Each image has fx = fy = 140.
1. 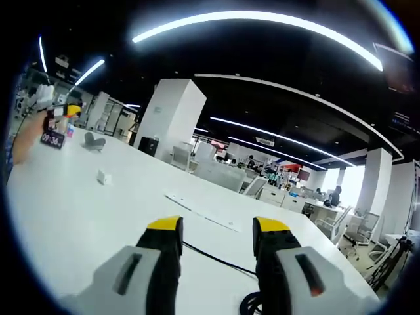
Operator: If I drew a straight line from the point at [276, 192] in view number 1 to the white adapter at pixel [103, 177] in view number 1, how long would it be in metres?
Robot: 2.31 m
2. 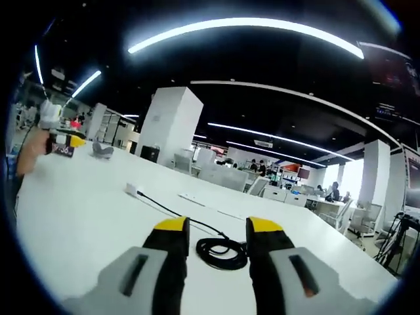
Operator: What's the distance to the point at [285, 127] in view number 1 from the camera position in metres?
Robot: 4.10 m
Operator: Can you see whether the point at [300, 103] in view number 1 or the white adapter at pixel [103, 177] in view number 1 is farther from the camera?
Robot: the point at [300, 103] in view number 1
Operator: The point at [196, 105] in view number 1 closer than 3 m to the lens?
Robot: no
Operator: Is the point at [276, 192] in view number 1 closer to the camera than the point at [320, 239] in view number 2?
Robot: no
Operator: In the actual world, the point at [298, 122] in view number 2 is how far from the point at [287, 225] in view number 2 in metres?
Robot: 3.90 m
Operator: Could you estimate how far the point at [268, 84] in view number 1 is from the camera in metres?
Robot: 2.50 m
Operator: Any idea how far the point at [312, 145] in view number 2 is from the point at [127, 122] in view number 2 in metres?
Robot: 8.33 m
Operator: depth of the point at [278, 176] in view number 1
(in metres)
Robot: 4.73 m
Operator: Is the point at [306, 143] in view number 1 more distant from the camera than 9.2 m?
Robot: no
